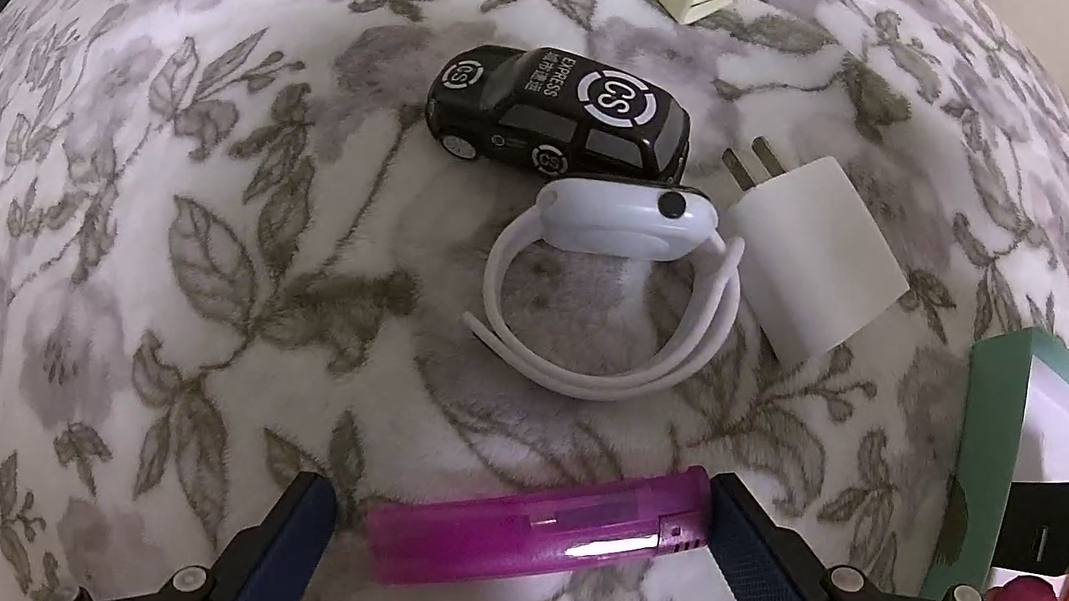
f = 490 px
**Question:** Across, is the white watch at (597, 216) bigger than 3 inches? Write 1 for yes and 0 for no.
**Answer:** 0

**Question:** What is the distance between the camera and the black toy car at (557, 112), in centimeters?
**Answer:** 10.5

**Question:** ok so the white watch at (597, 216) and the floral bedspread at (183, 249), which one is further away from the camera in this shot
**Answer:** floral bedspread

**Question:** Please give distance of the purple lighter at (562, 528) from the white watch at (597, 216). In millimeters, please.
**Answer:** 67

